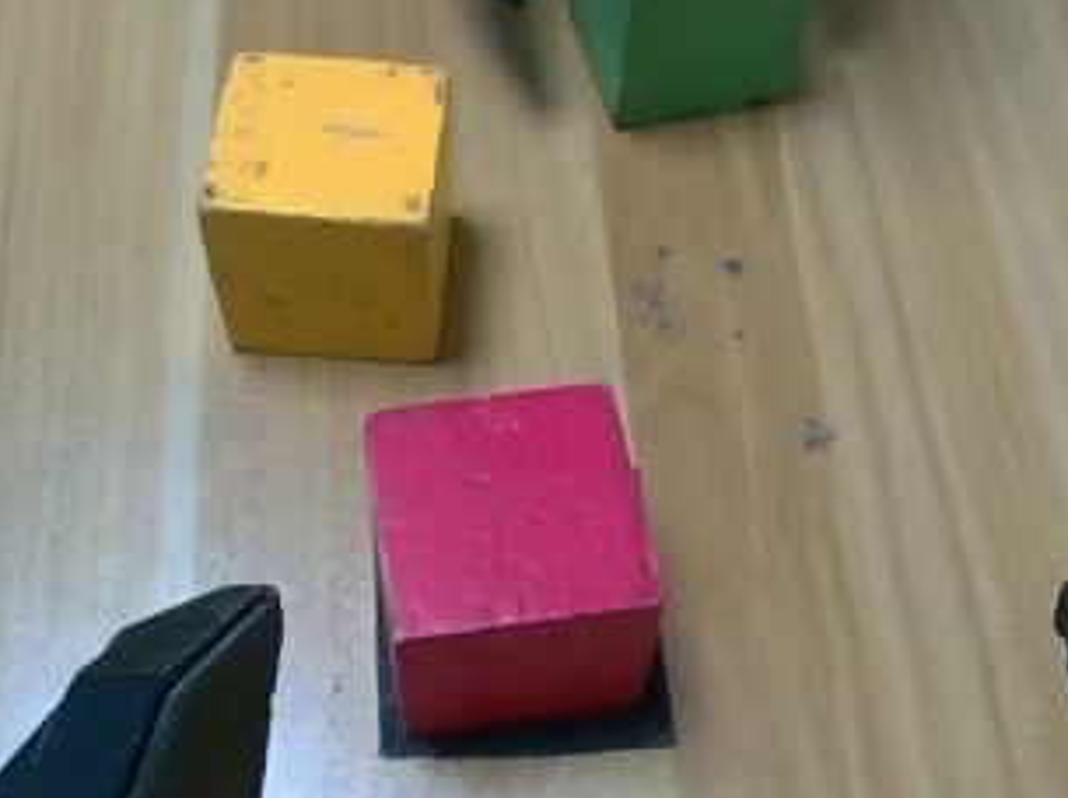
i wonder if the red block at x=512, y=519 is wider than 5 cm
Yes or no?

no

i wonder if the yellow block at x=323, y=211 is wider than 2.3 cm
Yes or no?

yes

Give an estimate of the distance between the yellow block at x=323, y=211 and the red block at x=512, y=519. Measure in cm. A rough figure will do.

about 7 cm

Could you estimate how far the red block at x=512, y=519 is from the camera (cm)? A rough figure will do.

about 20 cm

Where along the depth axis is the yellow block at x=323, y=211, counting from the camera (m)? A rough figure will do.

about 0.23 m

